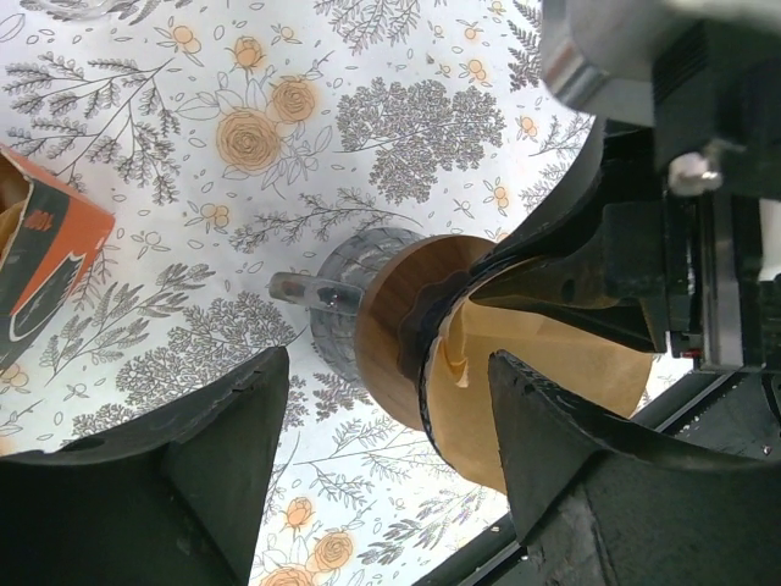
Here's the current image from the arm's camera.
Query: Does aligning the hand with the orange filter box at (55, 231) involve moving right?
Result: Nope.
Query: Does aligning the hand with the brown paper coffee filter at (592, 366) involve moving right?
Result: Yep.
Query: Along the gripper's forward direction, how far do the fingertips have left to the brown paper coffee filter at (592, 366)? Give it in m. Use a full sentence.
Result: The gripper's remaining advance to be level with the brown paper coffee filter at (592, 366) is 0.024 metres.
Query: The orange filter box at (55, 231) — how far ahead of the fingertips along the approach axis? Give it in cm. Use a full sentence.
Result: The fingertips would come level with the orange filter box at (55, 231) after a forward move of 6.2 centimetres.
